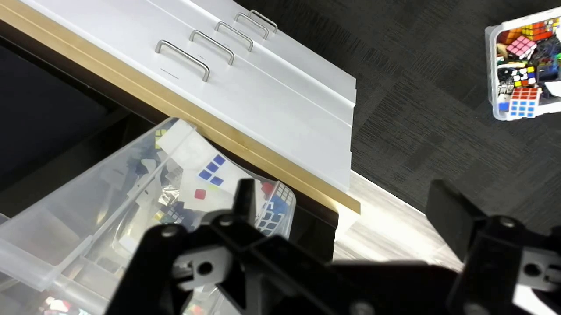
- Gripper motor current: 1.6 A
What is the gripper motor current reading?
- The gripper motor current is 1.6 A.
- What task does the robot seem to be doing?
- It seems to be handling or sorting puzzle cubes kept in plastic containers.
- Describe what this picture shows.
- A black gripper is in front of a clear plastic container with colorful items in it, near a white cabinet with metal handles, while another container of puzzle cubes sits on a dark floor.
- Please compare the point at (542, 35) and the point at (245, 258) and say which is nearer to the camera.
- the point at (245, 258)
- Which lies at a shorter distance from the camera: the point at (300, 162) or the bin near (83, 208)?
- the bin near (83, 208)
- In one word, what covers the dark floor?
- Carpet
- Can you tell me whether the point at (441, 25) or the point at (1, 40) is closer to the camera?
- the point at (1, 40)
